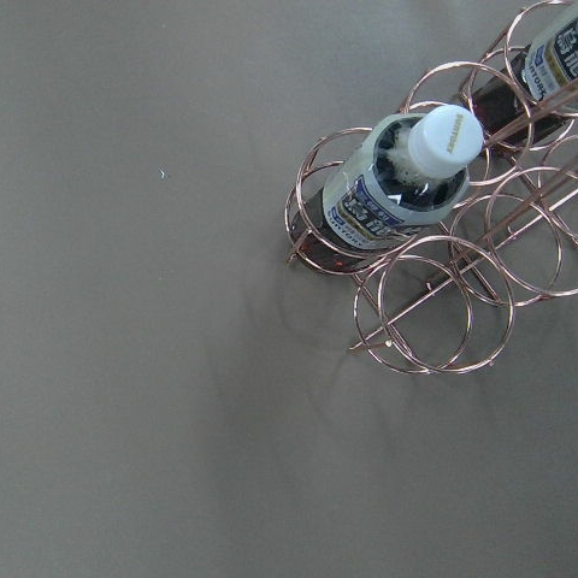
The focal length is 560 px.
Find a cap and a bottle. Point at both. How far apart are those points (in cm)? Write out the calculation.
Cap: at (447, 139), depth: about 25.9 cm
Bottle: at (403, 180), depth: about 28.5 cm
Gap across the image: about 1.8 cm
Depth gap = 28.5 - 25.9 = 2.6 cm
Distance = sqrt(gap across the image^2 + depth gap^2) = sqrt(1.8^2 + 2.6^2) = 3.2 cm
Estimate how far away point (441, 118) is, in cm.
26.0
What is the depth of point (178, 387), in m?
0.448
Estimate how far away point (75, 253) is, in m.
0.461
